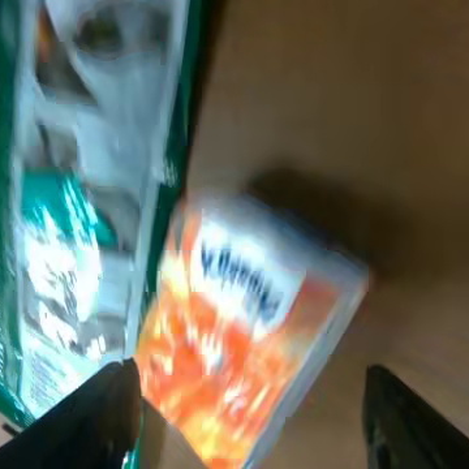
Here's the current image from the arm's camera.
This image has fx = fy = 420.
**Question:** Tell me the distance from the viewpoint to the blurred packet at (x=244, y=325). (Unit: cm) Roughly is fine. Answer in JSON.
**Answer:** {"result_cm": 12}

